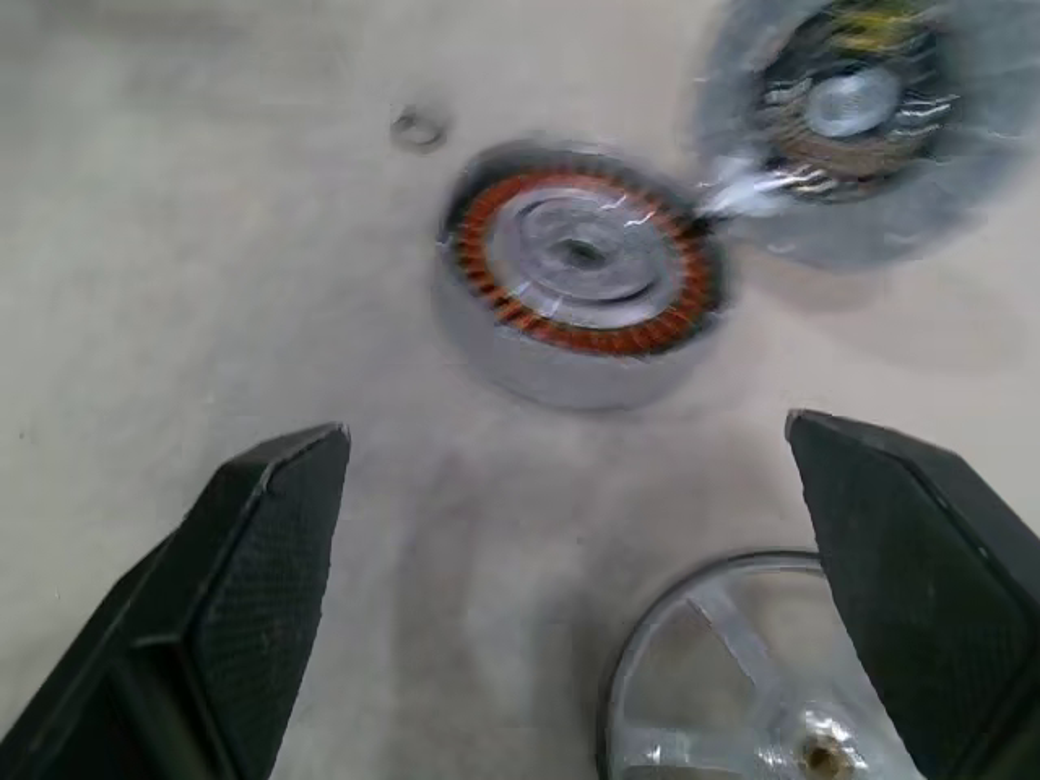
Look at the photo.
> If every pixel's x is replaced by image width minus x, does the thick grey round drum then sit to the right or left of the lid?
Right
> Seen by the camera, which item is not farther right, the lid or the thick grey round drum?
The thick grey round drum
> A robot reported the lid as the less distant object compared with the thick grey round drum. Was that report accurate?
Yes
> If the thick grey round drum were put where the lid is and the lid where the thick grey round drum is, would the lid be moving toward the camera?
No
